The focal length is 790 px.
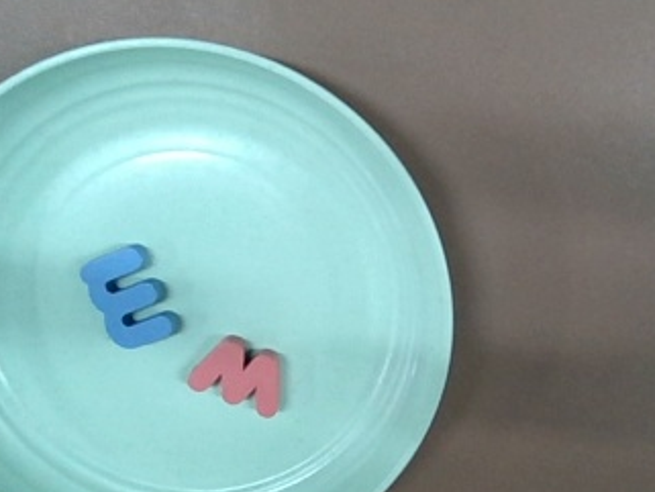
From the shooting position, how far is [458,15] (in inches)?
11.44

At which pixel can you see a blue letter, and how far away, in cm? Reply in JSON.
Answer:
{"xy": [131, 297], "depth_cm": 30.7}

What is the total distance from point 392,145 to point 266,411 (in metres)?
0.114

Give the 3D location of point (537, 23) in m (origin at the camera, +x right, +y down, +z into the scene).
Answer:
(0.078, -0.083, 0.289)

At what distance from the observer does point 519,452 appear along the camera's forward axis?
1.060 feet

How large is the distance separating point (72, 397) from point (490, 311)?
16.9 cm

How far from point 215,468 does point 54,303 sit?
3.57 inches

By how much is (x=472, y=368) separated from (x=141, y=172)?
149 millimetres

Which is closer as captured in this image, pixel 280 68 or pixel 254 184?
pixel 280 68

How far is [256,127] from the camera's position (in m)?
0.296

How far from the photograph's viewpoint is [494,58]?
0.293 metres

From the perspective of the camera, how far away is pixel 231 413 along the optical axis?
1.052 feet

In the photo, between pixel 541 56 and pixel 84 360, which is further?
pixel 84 360

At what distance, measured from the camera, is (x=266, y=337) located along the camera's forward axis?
1.029 ft

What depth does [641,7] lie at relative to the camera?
0.937ft

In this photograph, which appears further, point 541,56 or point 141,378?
point 141,378

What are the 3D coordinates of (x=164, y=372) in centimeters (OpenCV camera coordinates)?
(-6.3, 5.0, 31.9)

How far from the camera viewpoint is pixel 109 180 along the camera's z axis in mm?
306
